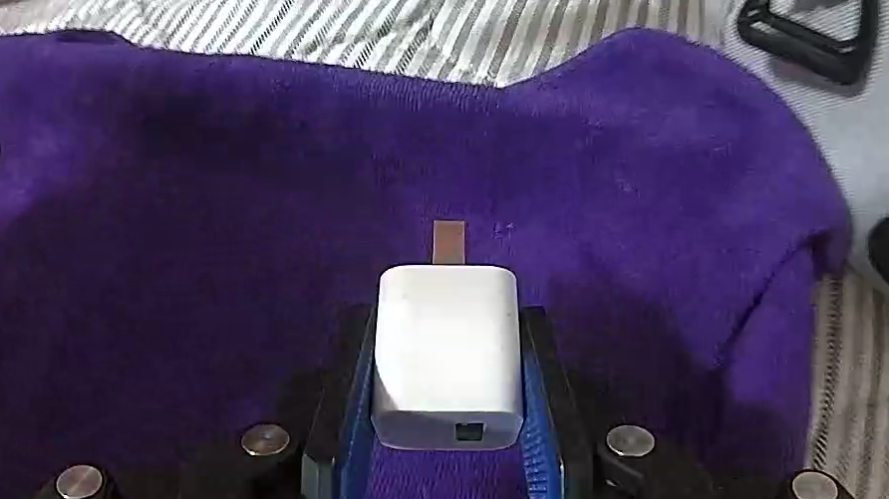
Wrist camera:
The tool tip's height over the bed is 3.1 cm.
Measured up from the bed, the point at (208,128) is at 2.1 cm.
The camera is 15.8 cm above the bed.
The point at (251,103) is 3.0 cm above the bed.
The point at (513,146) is 2.9 cm above the bed.
